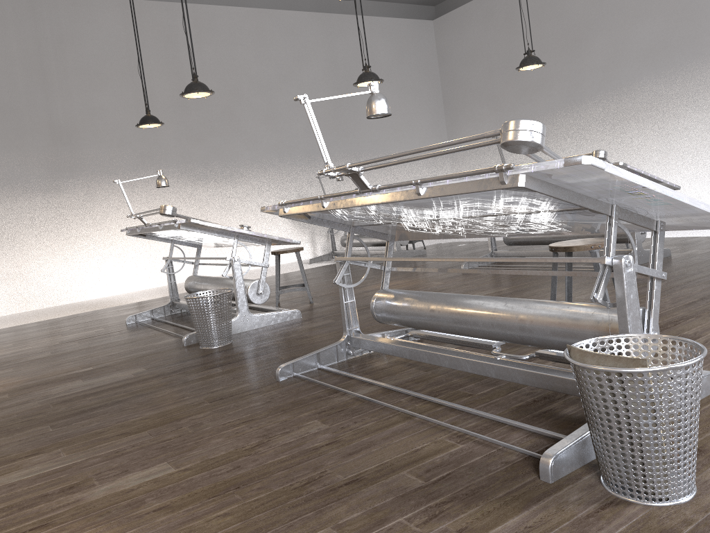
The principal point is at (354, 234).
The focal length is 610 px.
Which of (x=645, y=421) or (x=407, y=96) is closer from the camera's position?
(x=645, y=421)

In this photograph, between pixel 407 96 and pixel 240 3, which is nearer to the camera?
pixel 240 3

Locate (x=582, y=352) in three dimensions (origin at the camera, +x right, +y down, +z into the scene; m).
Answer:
(0.61, 0.32, 1.65)

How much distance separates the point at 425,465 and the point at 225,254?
8327 mm

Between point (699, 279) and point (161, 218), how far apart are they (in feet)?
24.3

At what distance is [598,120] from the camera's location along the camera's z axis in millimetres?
9811

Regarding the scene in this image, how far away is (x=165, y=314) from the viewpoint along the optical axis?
6111mm

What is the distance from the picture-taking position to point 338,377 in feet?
10.2

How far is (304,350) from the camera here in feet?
12.5

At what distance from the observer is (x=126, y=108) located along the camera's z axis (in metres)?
9.18

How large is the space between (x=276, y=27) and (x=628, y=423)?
398 inches

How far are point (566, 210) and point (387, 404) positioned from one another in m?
1.06

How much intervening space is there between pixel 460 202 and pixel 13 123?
26.0 ft

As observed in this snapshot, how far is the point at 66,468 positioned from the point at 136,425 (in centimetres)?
44

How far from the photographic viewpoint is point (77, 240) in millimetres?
8741

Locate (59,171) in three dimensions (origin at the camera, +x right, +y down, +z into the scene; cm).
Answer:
(-416, -88, 864)

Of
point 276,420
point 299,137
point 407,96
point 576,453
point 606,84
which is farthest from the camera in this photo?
point 407,96

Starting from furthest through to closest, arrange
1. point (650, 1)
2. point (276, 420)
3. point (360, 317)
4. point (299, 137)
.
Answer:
point (299, 137), point (650, 1), point (360, 317), point (276, 420)

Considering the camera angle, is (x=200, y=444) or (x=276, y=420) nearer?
(x=200, y=444)

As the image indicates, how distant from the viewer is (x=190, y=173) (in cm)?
968

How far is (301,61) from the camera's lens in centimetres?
1085

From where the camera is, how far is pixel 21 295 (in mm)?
8339

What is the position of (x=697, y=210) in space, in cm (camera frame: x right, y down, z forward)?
(111, -8, 199)
